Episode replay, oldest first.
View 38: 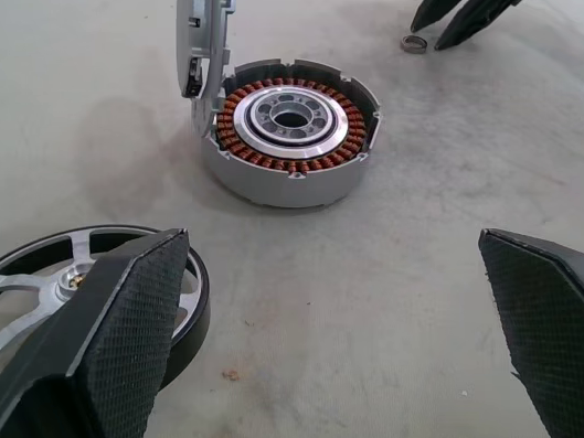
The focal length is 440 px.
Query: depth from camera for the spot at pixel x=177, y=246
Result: 0.096 metres
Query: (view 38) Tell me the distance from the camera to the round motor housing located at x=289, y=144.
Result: 0.209 metres
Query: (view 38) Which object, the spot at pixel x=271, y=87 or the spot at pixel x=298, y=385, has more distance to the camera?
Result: the spot at pixel x=271, y=87
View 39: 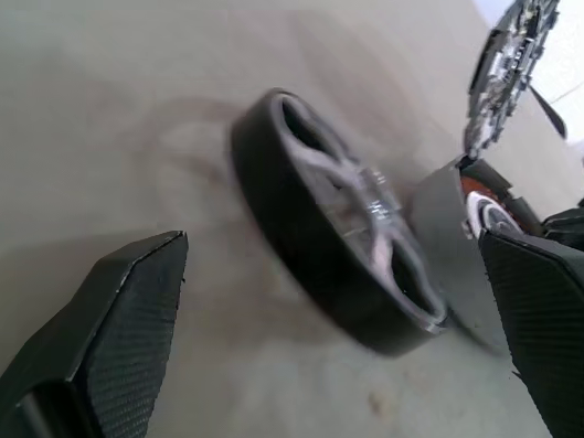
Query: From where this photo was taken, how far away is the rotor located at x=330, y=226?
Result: 0.099 metres
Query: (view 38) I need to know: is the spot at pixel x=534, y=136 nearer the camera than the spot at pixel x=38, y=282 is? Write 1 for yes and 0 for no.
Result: 0
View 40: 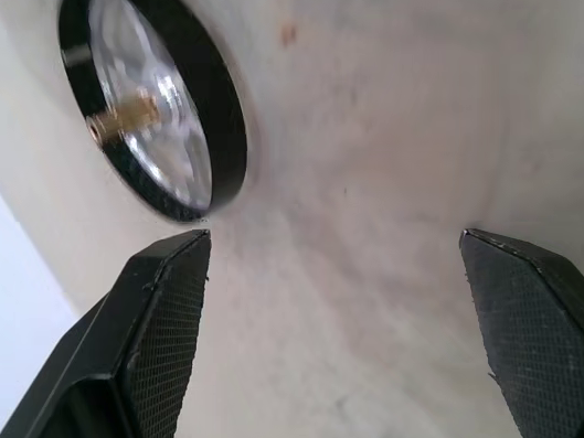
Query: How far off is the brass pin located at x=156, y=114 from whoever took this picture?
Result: 0.150 metres
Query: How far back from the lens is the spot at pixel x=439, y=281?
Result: 0.110 metres
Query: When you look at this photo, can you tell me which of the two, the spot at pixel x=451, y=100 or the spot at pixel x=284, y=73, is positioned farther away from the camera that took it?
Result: the spot at pixel x=284, y=73
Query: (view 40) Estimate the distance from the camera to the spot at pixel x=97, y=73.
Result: 0.168 metres
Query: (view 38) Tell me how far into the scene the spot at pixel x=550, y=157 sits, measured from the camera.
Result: 0.254 metres
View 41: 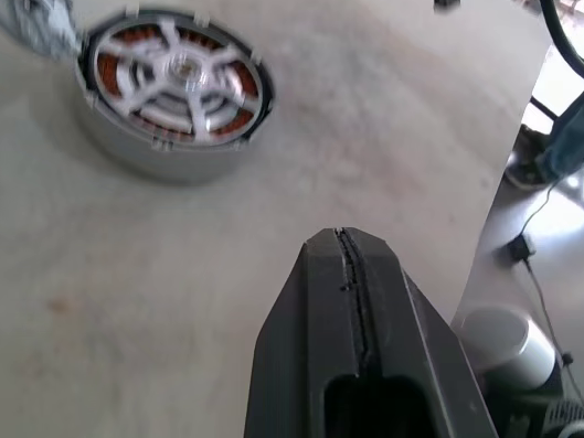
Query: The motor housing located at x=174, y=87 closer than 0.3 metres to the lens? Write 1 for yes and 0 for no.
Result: 1
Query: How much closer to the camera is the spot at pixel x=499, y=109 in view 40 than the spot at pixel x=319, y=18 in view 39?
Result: 0.160 metres
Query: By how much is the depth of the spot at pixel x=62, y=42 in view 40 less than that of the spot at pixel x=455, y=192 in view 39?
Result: 0.025 metres
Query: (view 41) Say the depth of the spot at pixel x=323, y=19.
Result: 0.331 metres
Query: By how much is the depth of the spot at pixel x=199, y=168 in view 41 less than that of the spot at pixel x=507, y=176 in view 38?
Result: 0.032 metres
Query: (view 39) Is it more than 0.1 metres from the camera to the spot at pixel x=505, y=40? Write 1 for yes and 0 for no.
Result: 1
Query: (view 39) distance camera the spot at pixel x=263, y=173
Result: 0.103 metres
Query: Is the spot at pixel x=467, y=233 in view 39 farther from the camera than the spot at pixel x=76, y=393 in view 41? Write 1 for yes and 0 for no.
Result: 1
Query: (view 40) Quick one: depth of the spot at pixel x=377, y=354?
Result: 0.145 metres
